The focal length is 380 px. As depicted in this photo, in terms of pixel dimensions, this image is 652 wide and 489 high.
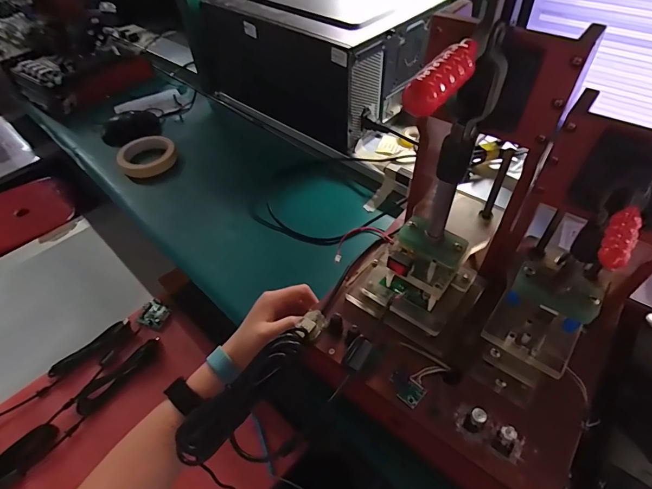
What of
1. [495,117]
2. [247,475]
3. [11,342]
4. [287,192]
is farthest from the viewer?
[11,342]

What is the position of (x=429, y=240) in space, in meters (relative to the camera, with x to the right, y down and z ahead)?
(0.096, -0.004, 0.353)

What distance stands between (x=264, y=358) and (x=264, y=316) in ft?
0.221

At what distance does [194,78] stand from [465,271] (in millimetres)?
767

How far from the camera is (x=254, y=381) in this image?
1.150 feet

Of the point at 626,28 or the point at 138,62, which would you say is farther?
the point at 138,62

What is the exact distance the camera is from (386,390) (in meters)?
0.341

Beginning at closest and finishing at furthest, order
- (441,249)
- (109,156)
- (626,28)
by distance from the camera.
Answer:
(441,249), (626,28), (109,156)

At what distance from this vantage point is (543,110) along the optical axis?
0.878 ft

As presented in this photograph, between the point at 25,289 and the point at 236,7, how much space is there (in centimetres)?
73.0

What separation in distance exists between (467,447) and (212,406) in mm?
224

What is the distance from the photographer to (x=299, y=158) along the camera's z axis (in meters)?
0.700

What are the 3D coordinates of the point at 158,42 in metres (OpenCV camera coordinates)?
(-0.455, -0.550, 1.032)

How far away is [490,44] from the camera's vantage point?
0.228 metres

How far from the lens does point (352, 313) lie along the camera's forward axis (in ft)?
1.309

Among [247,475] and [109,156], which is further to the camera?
[109,156]

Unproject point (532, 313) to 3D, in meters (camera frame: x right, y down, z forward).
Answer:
(0.183, 0.061, 0.335)

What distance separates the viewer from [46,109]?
0.795m

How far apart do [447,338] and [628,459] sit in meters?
0.164

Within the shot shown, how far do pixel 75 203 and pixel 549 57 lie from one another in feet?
3.516

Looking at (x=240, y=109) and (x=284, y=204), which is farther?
(x=240, y=109)

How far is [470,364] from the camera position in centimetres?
35.3

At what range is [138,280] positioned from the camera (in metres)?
1.009
